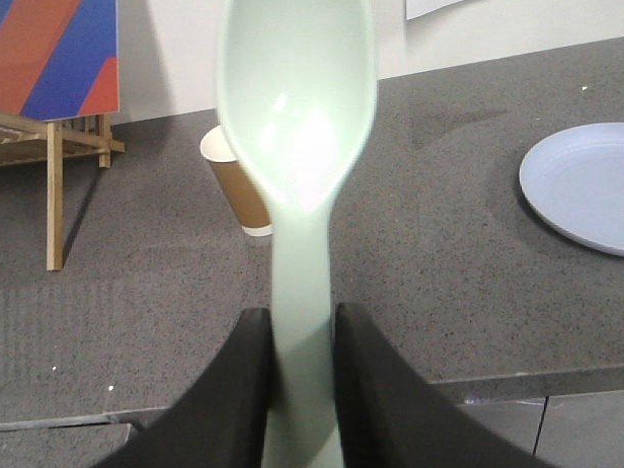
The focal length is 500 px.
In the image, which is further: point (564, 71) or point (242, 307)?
point (564, 71)

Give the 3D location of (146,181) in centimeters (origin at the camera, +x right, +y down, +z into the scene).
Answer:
(-26.4, -8.3, 78.8)

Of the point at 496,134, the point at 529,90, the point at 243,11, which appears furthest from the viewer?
the point at 529,90

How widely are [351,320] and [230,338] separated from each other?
25mm

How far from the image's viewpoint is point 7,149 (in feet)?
2.379

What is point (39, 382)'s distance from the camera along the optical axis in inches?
21.21

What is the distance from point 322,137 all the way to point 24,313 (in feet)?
2.036

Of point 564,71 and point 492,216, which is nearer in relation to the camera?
point 492,216

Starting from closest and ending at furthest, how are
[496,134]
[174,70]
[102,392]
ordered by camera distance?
[102,392]
[496,134]
[174,70]

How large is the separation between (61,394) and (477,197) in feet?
1.716

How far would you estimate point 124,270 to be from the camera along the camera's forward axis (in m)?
0.643

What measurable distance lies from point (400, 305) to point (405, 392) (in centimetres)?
45.5

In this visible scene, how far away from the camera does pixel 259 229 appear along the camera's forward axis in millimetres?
637

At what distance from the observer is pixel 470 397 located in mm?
479

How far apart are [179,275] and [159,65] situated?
454 mm

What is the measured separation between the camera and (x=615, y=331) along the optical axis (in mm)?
465

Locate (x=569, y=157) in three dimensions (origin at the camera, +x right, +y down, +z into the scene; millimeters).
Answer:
(320, -96, 629)

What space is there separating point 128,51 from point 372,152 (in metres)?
0.474

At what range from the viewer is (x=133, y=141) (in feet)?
2.937

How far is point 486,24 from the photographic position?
0.836 m

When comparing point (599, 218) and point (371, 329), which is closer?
point (371, 329)

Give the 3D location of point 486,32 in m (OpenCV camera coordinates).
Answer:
(0.296, -0.342, 0.845)

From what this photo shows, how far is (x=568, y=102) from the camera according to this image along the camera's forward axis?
737 millimetres
